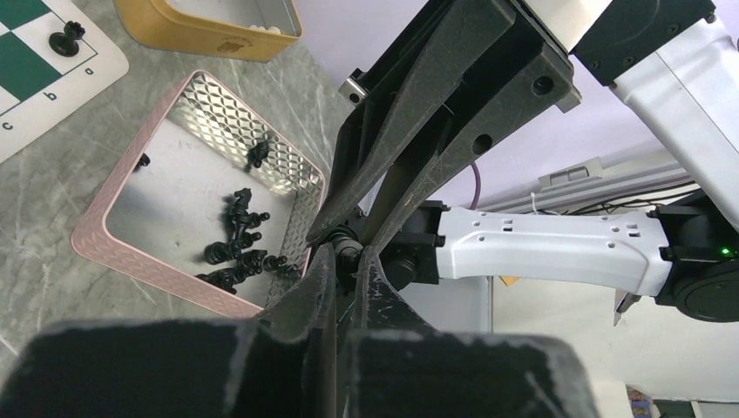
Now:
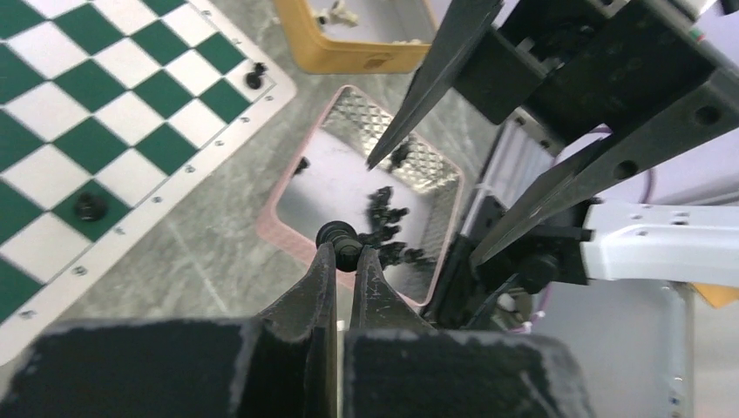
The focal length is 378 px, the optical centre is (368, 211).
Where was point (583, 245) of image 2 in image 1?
[437, 250]
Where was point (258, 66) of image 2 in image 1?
[72, 27]
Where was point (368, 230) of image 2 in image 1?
[223, 238]
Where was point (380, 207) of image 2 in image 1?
[237, 212]
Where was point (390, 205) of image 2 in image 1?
[249, 210]
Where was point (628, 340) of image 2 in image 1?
[454, 320]
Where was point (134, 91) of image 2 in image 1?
out of view
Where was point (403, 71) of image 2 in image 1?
[261, 60]
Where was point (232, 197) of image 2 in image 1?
[32, 202]
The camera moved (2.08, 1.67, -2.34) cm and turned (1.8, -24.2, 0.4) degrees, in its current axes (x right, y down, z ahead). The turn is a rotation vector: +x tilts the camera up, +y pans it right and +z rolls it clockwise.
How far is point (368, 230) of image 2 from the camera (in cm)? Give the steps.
Match in image 1: (223, 238)
Lens distortion: small
With the camera's turn undone = (223, 238) rotated by (-1.8, 24.2, -0.4) degrees = (389, 248)
Shift in x = 389 − 368 = 21 px
Pixels from centre = 389 − 368 = 21 px
Depth = (focal length × move right − pixels from centre × move ahead) / shift = (378 × 2.08 − 21 × (-2.34)) / 21 = (786.24 − (-49.14)) / 21 = 835.38 / 21 = 39.8 cm
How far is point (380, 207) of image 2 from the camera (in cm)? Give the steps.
Match in image 1: (237, 212)
Lens distortion: small
With the camera's turn undone = (237, 212) rotated by (-1.8, 24.2, -0.4) degrees = (402, 224)
Shift in x = 402 − 380 = 22 px
Pixels from centre = 402 − 368 = 34 px
Depth = (focal length × move right − pixels from centre × move ahead) / shift = (378 × 2.08 − 34 × (-2.34)) / 22 = (786.24 − (-79.56)) / 22 = 865.8 / 22 = 39.4 cm
